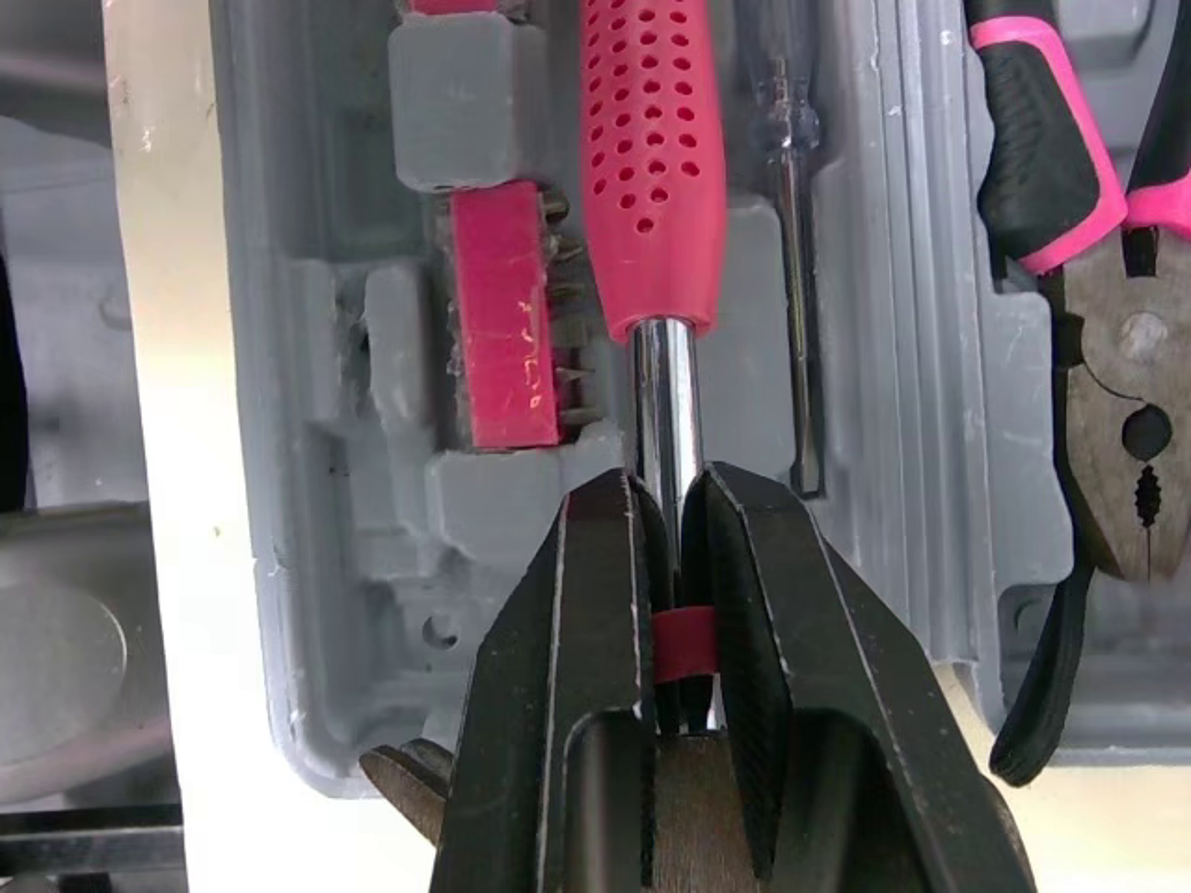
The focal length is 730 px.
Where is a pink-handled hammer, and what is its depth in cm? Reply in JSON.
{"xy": [652, 168], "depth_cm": 10.3}
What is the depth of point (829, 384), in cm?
13.1
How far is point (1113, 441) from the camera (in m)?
0.126
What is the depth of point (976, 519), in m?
0.128
